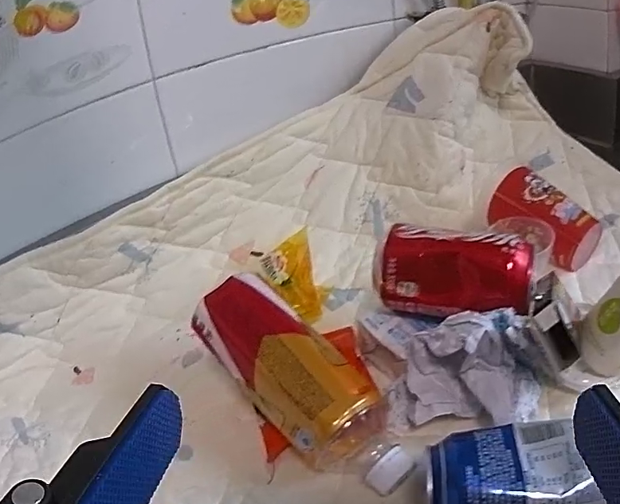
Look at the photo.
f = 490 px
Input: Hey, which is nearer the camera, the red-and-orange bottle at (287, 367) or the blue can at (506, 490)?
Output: blue can
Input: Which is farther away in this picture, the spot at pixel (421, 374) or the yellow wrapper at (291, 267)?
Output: yellow wrapper at (291, 267)
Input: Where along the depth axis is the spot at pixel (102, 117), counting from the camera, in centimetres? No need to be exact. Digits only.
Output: 44
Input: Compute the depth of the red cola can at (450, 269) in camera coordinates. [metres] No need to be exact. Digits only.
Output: 0.32
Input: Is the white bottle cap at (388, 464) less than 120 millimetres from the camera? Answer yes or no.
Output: No
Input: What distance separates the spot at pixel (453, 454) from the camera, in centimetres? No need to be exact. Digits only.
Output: 24
